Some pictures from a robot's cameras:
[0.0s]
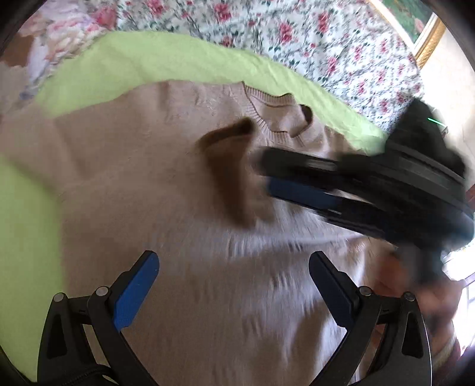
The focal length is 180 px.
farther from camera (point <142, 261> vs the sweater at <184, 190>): the sweater at <184, 190>
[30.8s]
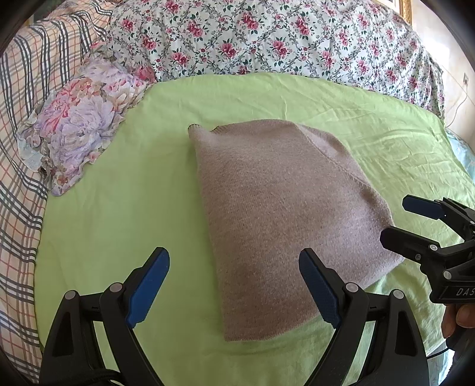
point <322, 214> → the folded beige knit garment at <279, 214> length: 0.05 meters
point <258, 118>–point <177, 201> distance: 0.25 meters
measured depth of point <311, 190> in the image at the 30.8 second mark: 0.19 meters
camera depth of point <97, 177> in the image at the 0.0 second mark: 0.13 meters
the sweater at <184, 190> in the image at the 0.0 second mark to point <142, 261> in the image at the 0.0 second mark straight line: 0.08 meters
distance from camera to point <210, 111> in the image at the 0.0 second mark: 0.21 meters
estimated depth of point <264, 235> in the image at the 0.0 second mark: 0.16 meters
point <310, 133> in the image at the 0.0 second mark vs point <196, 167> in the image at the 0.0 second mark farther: point <310, 133> in the image at the 0.0 second mark
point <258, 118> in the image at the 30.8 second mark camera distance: 0.36 meters
